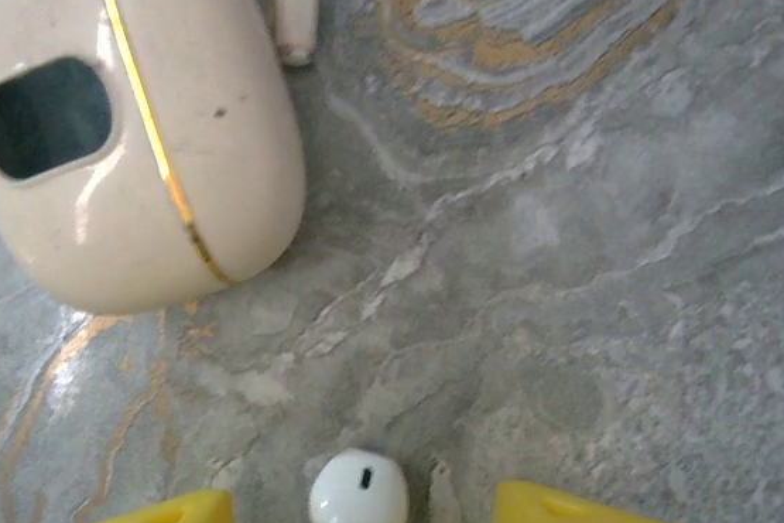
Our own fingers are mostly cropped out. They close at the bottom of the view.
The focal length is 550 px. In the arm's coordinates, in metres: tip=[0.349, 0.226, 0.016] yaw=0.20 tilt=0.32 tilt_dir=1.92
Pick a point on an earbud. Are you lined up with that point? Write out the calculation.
Earbud: at (359, 494)
Where the gripper would land: (362, 512)
Gap right in the picture ≈ 0.000 m
Gap up in the picture ≈ 0.006 m
Picture right, in the arm's axes = (cos(yaw), sin(yaw)) = (cos(0.20), sin(0.20)) = (0.980, 0.199)
Picture up, in the arm's axes = (-sin(yaw), cos(yaw)) = (-0.199, 0.980)
Move = gap right · picture right + gap up · picture up = 0.000 · (0.980, 0.199) + 0.006 · (-0.199, 0.980) = (-0.001, 0.006) m
Goal = tip + move = (0.349, 0.226) + (-0.001, 0.006) = (0.348, 0.232) m
Length of the move = √((-0.001)² + 0.006²) = 0.006 m
Lined up (within 0.02 m)? 0.006 < 0.02, so yes
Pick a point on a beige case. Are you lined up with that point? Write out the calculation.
Beige case: at (187, 204)
Where the gripper would land: (362, 512)
Gap right in the picture ≈ -0.020 m
Gap up in the picture ≈ 0.051 m
Picture right, in the arm's axes = (cos(yaw), sin(yaw)) = (cos(0.20), sin(0.20)) = (0.980, 0.199)
Picture up, in the arm's axes = (-sin(yaw), cos(yaw)) = (-0.199, 0.980)
Move = gap right · picture right + gap up · picture up = -0.020 · (0.980, 0.199) + 0.051 · (-0.199, 0.980) = (-0.030, 0.046) m
Goal = tip + move = (0.349, 0.226) + (-0.030, 0.046) = (0.319, 0.272) m
Length of the move = √((-0.030)² + 0.046²) = 0.055 m
Lined up (within 0.02 m)? 0.055 ≥ 0.02, so no
